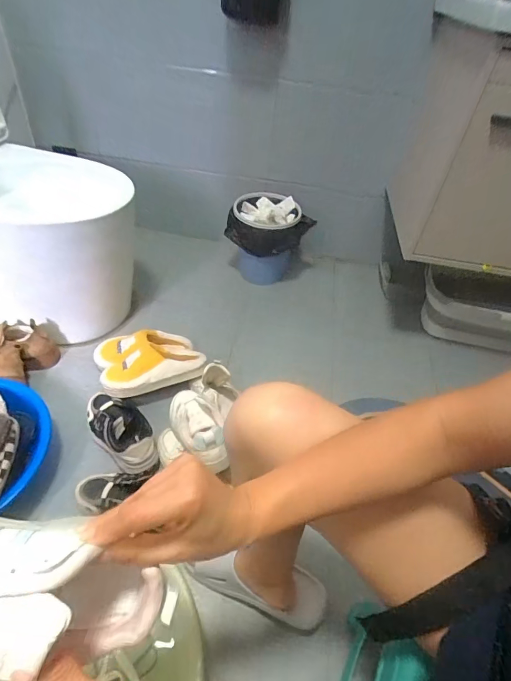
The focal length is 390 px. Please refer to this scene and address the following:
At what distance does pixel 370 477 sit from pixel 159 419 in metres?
0.667

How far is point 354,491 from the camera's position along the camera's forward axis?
0.340m

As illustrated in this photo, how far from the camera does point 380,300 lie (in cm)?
133.9

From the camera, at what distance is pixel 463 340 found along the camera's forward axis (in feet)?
3.838

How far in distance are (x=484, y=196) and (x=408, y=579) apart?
2.516ft

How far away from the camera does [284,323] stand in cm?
132.2

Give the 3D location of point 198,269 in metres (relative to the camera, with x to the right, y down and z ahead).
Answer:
(-0.187, -0.233, 1.275)

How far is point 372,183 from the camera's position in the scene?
129.4 cm

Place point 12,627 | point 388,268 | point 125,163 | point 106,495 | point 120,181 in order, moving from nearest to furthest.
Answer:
point 12,627 → point 106,495 → point 120,181 → point 388,268 → point 125,163

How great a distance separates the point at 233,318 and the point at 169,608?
1028 mm

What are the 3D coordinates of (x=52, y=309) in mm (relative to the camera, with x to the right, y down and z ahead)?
(-540, -83, 1038)

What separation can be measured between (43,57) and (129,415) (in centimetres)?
111.0

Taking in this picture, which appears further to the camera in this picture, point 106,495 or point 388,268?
point 388,268

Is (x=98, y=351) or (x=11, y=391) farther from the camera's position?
(x=98, y=351)

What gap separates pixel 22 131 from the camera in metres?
1.319

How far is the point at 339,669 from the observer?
637 mm

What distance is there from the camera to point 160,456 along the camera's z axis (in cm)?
84.5

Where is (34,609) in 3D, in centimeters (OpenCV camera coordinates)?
(-13.5, 16.4, 23.7)

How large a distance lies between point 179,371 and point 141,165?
809 millimetres

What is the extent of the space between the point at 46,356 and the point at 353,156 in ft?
3.379

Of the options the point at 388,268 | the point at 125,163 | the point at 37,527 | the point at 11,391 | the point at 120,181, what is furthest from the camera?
the point at 125,163

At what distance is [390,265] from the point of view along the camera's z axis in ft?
4.053

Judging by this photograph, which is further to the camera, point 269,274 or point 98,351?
point 269,274
